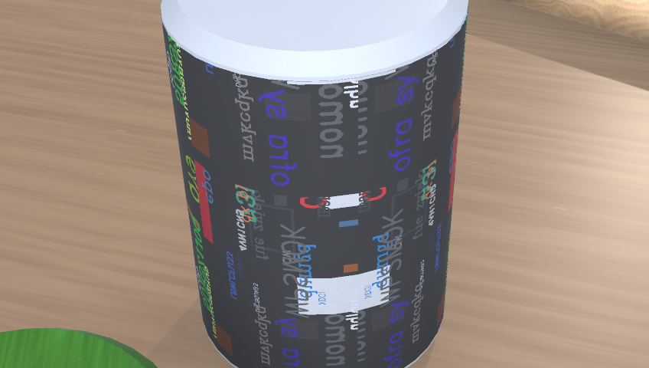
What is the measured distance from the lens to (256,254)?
241 millimetres

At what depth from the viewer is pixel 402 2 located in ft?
0.731

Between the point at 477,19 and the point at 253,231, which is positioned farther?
the point at 477,19

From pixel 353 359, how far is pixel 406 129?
72 mm

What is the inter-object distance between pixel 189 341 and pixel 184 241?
0.046 m

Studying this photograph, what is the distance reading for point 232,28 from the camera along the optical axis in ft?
0.704

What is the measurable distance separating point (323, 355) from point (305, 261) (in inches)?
1.35

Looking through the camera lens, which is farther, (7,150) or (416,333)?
(7,150)

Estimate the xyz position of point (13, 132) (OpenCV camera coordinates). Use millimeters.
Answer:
(-121, -20, 379)

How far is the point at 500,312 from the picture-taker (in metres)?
0.297

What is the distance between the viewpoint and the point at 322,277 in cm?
24.1

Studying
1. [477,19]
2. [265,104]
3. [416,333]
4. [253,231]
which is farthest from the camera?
[477,19]

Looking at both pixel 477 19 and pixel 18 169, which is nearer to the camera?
pixel 18 169

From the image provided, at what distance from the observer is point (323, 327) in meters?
0.252

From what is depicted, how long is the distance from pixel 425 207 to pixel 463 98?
15.8 centimetres

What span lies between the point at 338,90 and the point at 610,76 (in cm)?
22.7

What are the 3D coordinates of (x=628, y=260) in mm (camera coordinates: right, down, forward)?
(99, 25, 314)

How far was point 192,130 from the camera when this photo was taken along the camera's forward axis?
0.761ft

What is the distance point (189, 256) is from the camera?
12.59 inches

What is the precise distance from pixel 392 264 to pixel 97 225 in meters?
0.130

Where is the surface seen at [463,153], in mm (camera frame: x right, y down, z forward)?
(52, -11, 362)

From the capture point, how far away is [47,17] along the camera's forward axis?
0.453m

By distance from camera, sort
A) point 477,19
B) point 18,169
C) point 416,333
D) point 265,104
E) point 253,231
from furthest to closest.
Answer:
point 477,19 > point 18,169 > point 416,333 > point 253,231 > point 265,104
